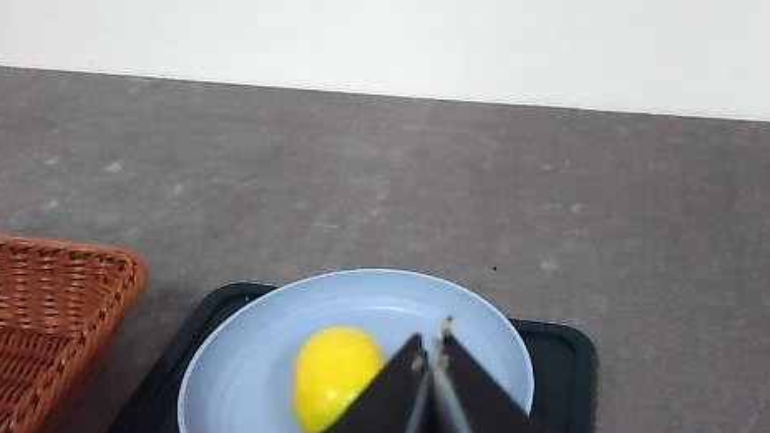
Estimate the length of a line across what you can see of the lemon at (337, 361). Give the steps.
Physical size ≈ 5.6 cm
Edge pixels: (294, 412), (364, 331)
Size in the image = sqrt((364 - 294)^2 + (412 - 331)^2) = 107 px
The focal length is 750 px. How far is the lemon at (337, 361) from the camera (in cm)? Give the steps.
Distance from the camera = focal length * physical size / size in the image = 750 * 5.6 / 107 = 39.3 cm
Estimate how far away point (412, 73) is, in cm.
81.4
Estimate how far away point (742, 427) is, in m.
0.434
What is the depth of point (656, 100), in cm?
77.5
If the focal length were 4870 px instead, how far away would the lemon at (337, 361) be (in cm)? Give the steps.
Distance from the camera = focal length * physical size / size in the image = 4870 * 5.6 / 107 = 254.9 cm
